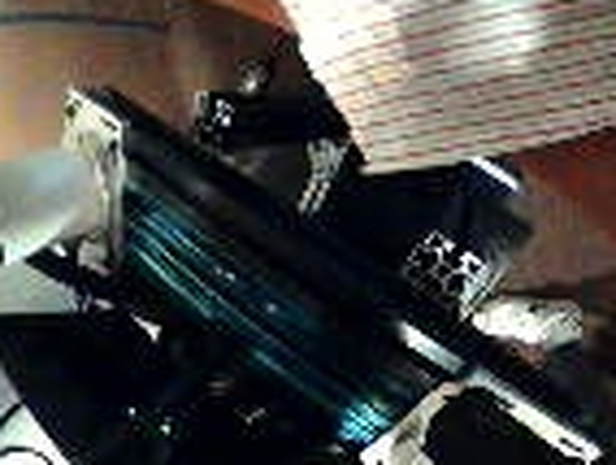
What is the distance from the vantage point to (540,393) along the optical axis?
173mm

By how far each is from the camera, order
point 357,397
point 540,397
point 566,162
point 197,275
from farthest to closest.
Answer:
point 197,275
point 357,397
point 540,397
point 566,162

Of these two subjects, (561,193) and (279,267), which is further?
(279,267)

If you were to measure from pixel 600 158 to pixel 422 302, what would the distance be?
15.5 centimetres

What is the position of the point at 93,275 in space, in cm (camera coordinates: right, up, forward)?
(-25.6, -4.7, 35.4)

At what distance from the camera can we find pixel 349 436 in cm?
26.4

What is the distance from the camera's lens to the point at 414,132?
0.339ft

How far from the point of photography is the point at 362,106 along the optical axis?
0.108 metres

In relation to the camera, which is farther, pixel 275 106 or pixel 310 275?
pixel 275 106

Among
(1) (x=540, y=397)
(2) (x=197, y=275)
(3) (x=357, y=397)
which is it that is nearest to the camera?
(1) (x=540, y=397)

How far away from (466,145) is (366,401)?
21.8 centimetres

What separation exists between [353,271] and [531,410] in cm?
15.5

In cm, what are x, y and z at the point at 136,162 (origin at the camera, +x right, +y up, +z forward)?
(-15.7, 6.4, 28.4)

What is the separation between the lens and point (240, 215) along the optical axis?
244 mm

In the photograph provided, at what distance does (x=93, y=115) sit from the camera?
293mm

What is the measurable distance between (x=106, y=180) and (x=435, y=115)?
0.314 m

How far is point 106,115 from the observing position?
283mm

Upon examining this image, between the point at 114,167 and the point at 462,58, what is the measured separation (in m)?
0.310

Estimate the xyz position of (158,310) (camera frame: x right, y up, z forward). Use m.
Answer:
(-0.169, -0.084, 0.349)

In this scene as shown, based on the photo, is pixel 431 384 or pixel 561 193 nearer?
pixel 561 193

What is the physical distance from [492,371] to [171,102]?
1.364 meters

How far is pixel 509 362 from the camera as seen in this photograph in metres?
0.191

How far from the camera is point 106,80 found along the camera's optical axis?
4.608ft
